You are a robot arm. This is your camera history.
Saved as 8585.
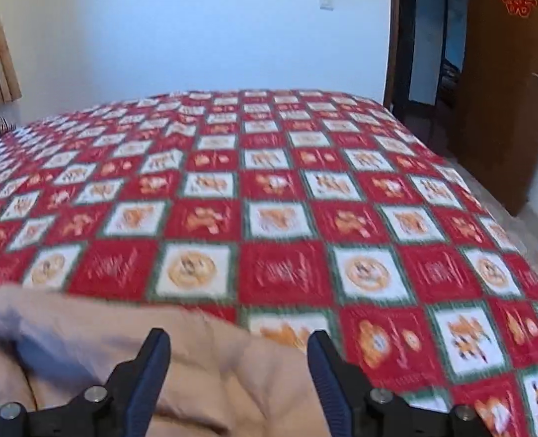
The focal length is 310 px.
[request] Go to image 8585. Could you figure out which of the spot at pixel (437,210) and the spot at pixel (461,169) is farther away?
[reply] the spot at pixel (461,169)
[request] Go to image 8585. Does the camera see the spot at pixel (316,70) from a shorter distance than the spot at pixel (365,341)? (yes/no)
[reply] no
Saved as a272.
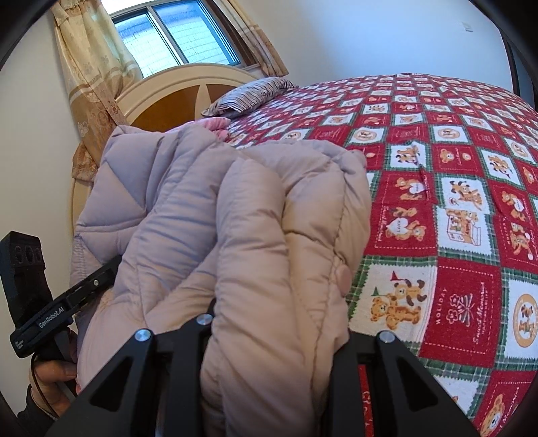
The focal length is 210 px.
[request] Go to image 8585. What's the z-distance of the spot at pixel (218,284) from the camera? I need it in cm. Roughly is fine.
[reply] roughly 31 centimetres
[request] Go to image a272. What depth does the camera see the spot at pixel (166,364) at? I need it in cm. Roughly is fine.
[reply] roughly 6 centimetres
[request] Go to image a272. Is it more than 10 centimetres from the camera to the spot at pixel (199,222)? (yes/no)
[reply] yes
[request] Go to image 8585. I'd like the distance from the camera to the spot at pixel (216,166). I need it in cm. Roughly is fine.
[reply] roughly 54 centimetres
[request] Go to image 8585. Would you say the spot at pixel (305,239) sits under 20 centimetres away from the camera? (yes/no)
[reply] no
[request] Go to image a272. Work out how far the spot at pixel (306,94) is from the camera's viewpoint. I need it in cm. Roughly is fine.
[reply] roughly 91 centimetres
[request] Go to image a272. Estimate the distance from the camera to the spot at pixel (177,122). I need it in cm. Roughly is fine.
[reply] roughly 106 centimetres
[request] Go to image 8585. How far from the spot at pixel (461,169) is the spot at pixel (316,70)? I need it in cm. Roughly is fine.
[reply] roughly 163 centimetres
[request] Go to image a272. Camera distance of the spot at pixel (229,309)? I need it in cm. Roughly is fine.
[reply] roughly 7 centimetres
